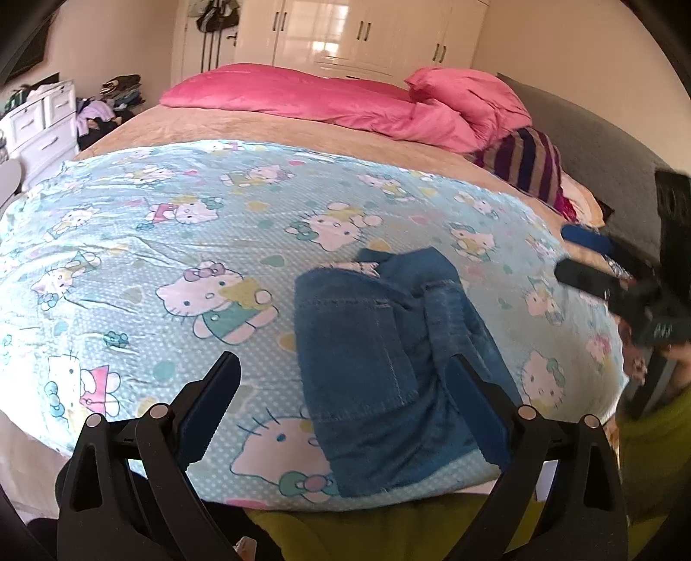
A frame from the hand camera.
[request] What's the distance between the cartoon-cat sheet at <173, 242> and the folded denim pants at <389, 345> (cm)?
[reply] Around 28.1 cm, point to point.
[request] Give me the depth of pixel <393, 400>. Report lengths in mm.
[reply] Estimated at 170 mm.
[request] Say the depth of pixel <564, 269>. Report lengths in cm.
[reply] Roughly 11.8 cm from the viewpoint.
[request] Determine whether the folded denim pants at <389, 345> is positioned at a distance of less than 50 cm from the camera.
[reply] yes
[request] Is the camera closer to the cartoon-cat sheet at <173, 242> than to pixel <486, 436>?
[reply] no
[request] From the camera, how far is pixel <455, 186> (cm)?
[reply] 56.6 cm from the camera.
